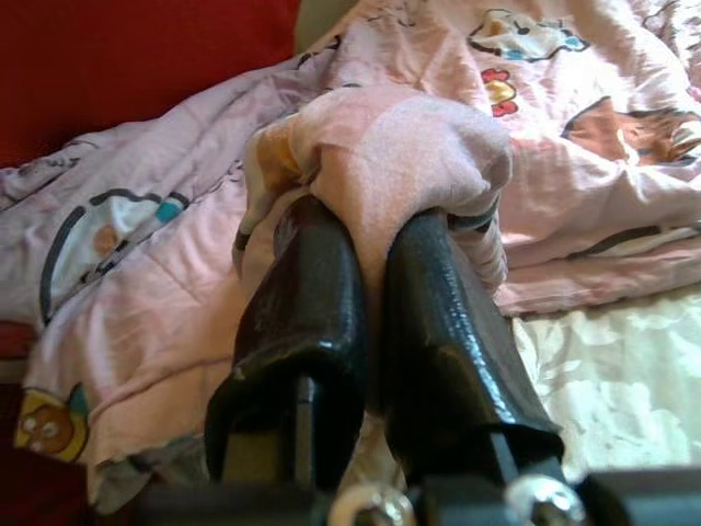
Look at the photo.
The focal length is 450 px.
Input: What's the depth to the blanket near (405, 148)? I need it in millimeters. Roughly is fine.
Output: 77 mm, roughly.
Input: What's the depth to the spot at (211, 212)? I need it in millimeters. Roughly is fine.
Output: 508 mm, roughly.
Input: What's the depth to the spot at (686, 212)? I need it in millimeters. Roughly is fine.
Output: 416 mm, roughly.
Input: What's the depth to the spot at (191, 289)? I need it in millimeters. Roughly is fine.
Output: 435 mm, roughly.
